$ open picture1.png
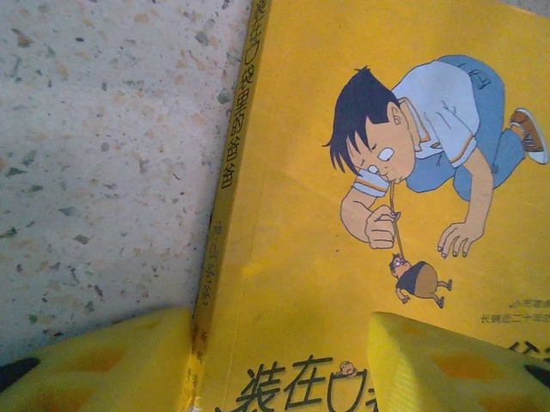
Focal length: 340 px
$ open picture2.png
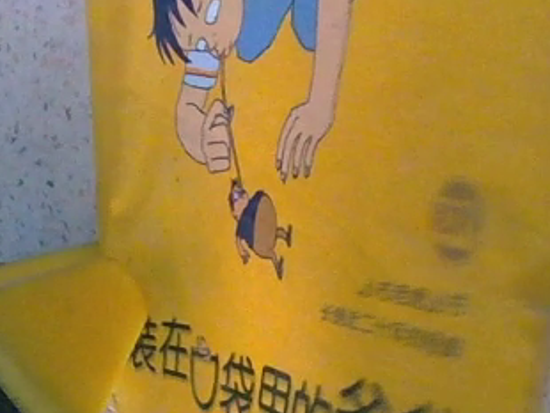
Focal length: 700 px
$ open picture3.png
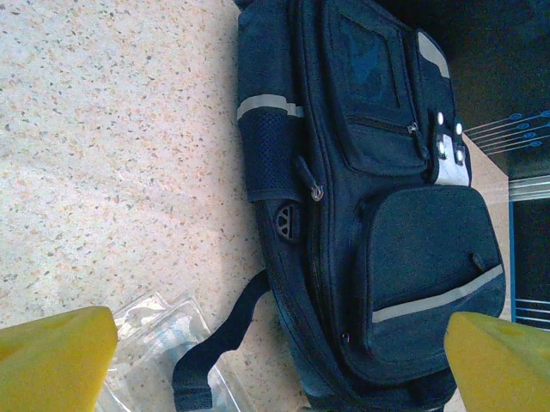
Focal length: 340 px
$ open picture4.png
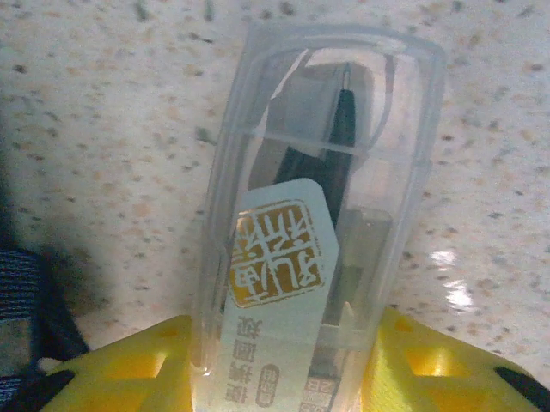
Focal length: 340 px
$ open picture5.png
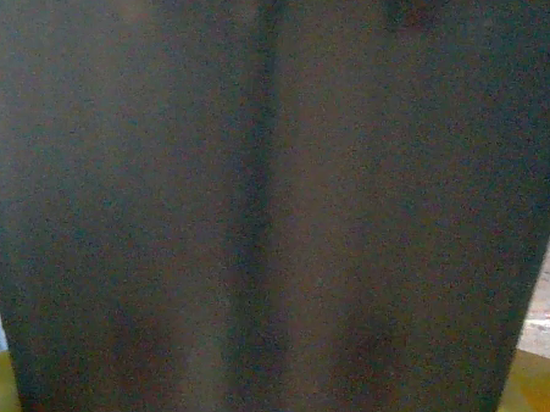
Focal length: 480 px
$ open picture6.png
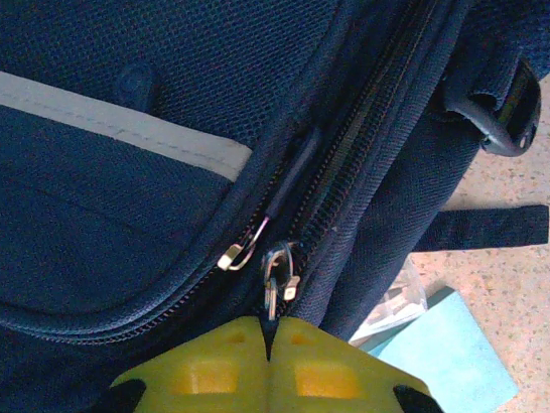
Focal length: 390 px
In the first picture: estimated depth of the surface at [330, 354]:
10.0 cm
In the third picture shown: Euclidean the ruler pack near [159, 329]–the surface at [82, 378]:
17.3 cm
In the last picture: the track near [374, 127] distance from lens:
10.5 cm
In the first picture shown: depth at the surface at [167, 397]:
7.5 cm
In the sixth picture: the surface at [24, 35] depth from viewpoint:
12.0 cm
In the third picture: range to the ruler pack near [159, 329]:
24.1 cm
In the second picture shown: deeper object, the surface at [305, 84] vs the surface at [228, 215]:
the surface at [228, 215]
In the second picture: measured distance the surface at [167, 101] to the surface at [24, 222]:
8.9 cm
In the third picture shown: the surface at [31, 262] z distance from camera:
19.9 cm
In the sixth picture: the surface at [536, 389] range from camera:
26.1 cm
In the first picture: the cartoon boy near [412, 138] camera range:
11.7 cm
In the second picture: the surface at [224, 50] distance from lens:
13.5 cm
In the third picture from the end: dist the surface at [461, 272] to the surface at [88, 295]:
10.7 cm
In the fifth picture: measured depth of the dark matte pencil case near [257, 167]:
5.0 cm
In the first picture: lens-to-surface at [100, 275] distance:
8.1 cm
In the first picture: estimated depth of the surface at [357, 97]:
10.9 cm
